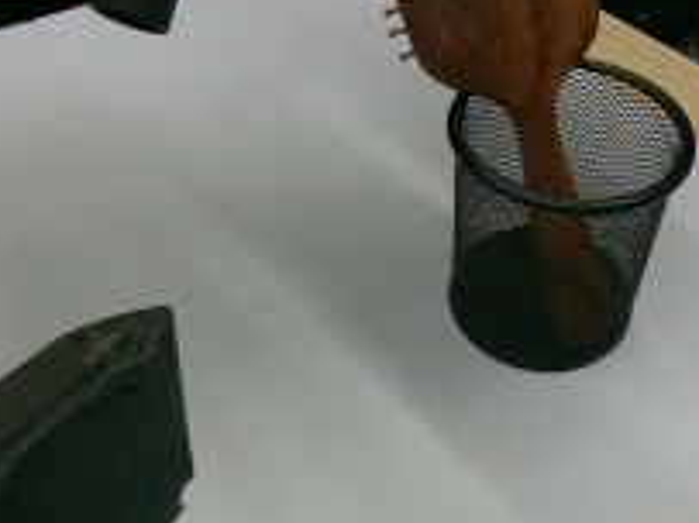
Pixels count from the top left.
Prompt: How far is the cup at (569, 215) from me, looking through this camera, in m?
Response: Approx. 0.237 metres

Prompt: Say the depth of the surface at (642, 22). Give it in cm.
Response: Approx. 158.0 centimetres

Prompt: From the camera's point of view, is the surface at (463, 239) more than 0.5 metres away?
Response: No

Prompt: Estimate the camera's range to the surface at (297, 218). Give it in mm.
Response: Approx. 379 millimetres

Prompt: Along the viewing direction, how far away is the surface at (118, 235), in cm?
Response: Approx. 37.7 centimetres

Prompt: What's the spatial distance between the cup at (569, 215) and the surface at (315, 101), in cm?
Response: Approx. 23.7 centimetres

